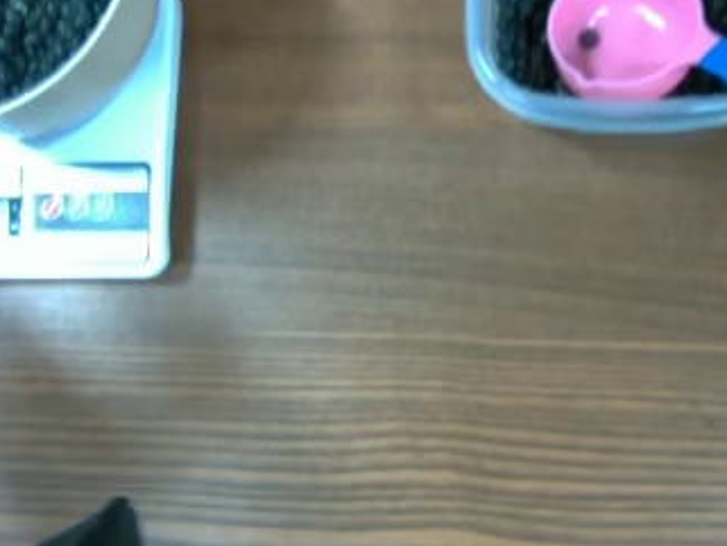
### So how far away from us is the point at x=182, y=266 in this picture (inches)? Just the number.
17.2

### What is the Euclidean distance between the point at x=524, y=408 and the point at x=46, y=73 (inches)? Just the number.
11.9

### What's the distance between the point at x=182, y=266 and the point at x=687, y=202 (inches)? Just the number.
11.2

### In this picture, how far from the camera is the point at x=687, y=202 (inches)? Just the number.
15.0

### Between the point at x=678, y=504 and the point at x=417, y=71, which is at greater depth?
point at x=417, y=71

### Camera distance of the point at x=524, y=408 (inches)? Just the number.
15.1

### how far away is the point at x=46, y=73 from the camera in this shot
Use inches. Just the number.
16.0

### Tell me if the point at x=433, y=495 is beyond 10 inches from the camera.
Yes

